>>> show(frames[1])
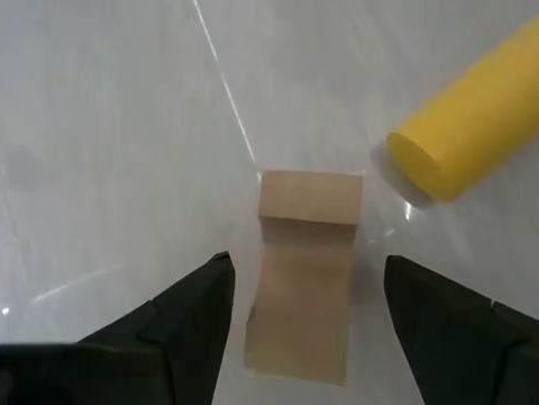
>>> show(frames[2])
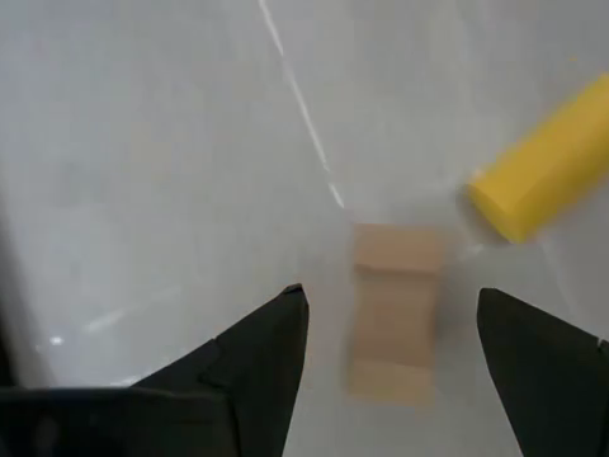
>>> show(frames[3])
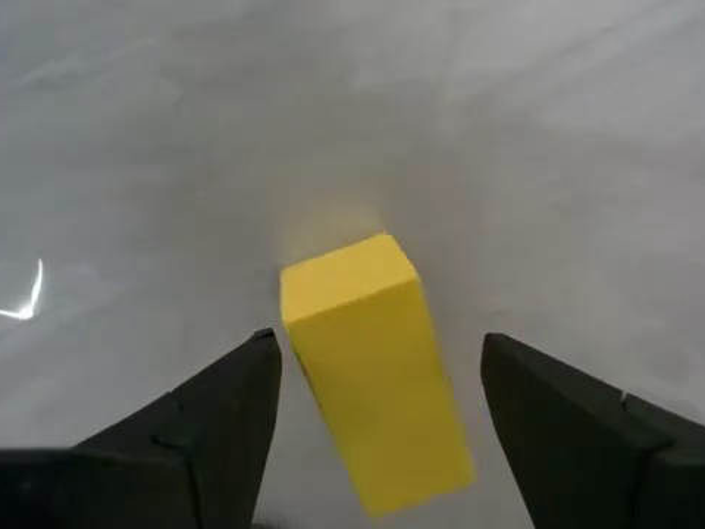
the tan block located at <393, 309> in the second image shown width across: 2.9 cm
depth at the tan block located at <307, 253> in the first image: 11.4 cm
